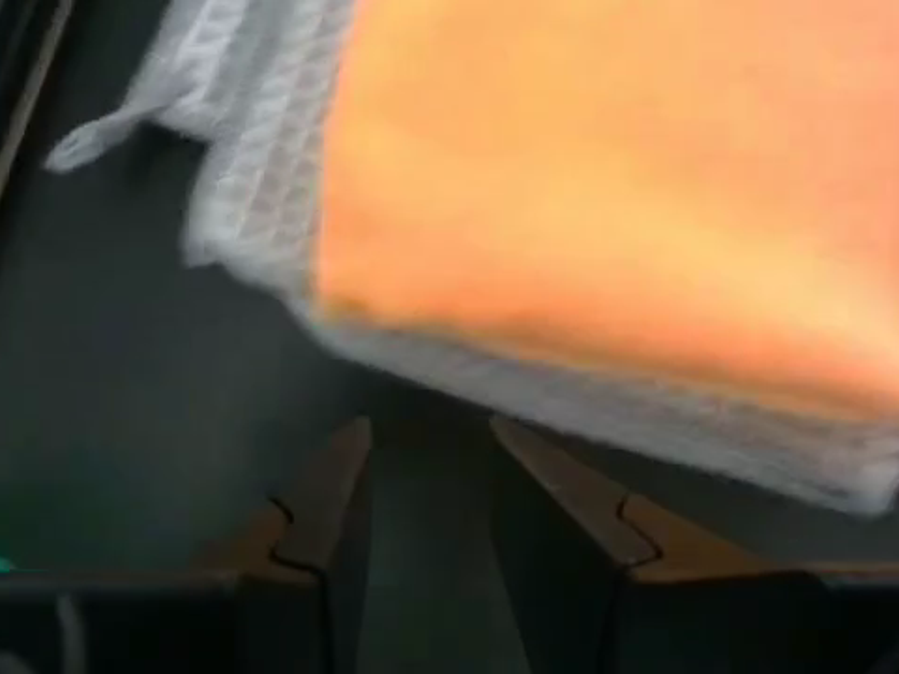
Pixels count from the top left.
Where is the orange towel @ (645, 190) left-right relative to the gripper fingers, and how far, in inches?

The lateral offset of the orange towel @ (645, 190) from the gripper fingertips is 1.7 in to the right.

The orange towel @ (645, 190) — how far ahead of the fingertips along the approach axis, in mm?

The forward offset of the orange towel @ (645, 190) from the gripper's fingertips along the tool axis is 28 mm.

